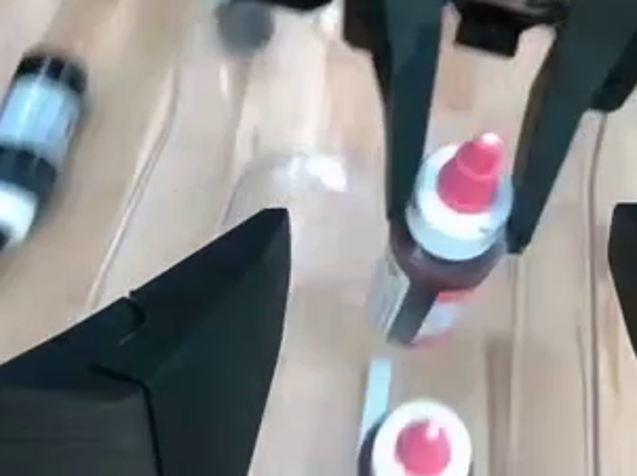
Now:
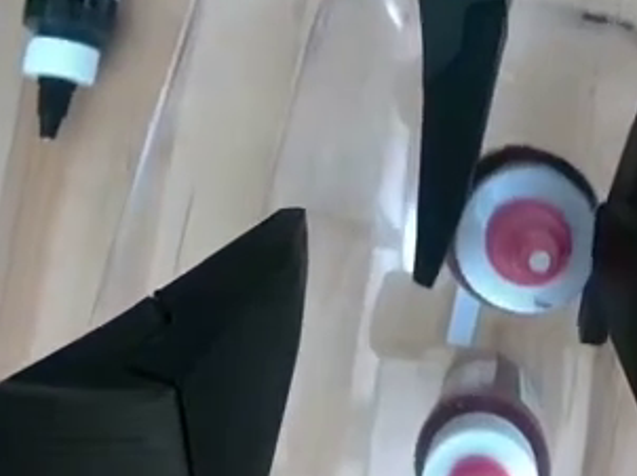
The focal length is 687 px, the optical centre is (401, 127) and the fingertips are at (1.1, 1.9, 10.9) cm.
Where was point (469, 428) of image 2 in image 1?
[413, 408]
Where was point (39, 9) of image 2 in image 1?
out of view
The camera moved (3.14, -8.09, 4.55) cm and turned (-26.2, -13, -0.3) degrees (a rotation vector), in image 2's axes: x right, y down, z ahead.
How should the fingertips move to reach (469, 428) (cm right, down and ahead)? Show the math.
Match in image 1: (413, 408)
Lens distortion: small
Without the rotation = (413, 408) rotated by (26.2, 13, 0.3) degrees = (568, 82)
Shift in y = 82 - 428 = -346 px
Pixels from centre = 82 - 127 = -45 px
Depth = (focal length * move down - pixels from centre * move ahead) / shift = (687 * (-8.09) - (-45) * 4.55) / (-346) = (-5557.83 - (-204.75)) / (-346) = -5353.08 / (-346) = 15.5 cm
Right of the camera = (x - centre x) * depth / focal length = (469 - 401) * 15.5 / 687 = 1.5 cm
Down from the camera = (y - centre y) * depth / focal length = (428 - 127) * 15.5 / 687 = 6.8 cm
Offset = (right, down, depth) - fingertips = (1.5, 6.8, 15.5) - (1.1, 1.9, 10.9) = (0.4, 4.9, 4.6) cm
Would the fingertips close on that exact spot? no
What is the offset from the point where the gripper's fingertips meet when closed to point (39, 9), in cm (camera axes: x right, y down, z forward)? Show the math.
Match in image 1: out of view, so can't triangulate
Depth: about 27.1 cm
Right of the camera: about -14.5 cm
Down from the camera: about -4.7 cm
Offset = (right, down, depth) - fingertips = (-14.5, -4.7, 27.1) - (1.1, 1.9, 10.9) = (-15.6, -6.6, 16.2) cm
Would the fingertips close on that exact spot? no
